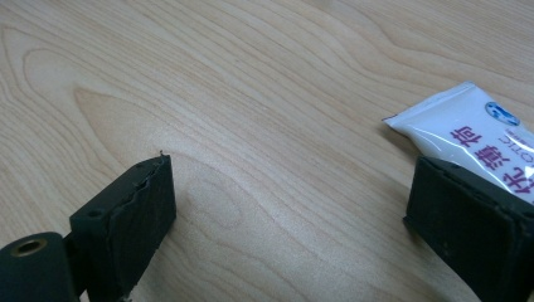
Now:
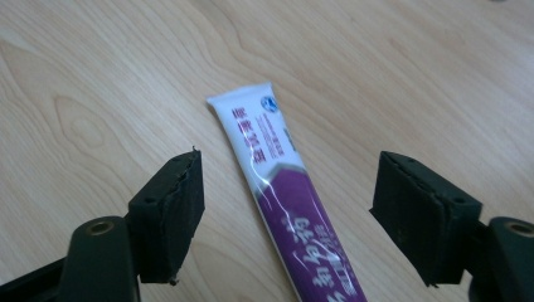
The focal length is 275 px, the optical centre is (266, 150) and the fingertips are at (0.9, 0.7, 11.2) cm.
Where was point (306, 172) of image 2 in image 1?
out of view
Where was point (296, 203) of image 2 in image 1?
out of view
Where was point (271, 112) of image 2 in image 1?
[513, 125]
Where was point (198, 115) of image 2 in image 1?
[374, 149]
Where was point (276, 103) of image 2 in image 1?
[508, 111]
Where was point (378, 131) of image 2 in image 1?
out of view
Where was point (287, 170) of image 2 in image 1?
out of view
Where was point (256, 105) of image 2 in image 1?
[483, 118]
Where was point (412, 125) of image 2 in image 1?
out of view
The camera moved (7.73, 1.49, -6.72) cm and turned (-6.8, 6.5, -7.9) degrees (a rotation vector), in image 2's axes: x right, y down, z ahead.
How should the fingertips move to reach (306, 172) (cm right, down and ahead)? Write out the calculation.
Same point in image 1: out of view, so can't triangulate
Depth ~ 16.6 cm
Right of the camera = (x - centre x) * depth / focal length = (306 - 266) * 16.6 / 275 = 2.4 cm
Down from the camera = (y - centre y) * depth / focal length = (172 - 150) * 16.6 / 275 = 1.3 cm
From the fingertips = (right, down, depth) - fingertips = (2.4, 1.3, 16.6) - (0.9, 0.7, 11.2) = (1.5, 0.6, 5.4) cm
Between the fingers? no
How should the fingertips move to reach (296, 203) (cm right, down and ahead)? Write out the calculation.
Same point in image 1: out of view, so can't triangulate
Depth ~ 15.0 cm
Right of the camera = (x - centre x) * depth / focal length = (296 - 266) * 15.0 / 275 = 1.6 cm
Down from the camera = (y - centre y) * depth / focal length = (203 - 150) * 15.0 / 275 = 2.9 cm
From the fingertips = (right, down, depth) - fingertips = (1.6, 2.9, 15.0) - (0.9, 0.7, 11.2) = (0.7, 2.2, 3.8) cm
Between the fingers? no
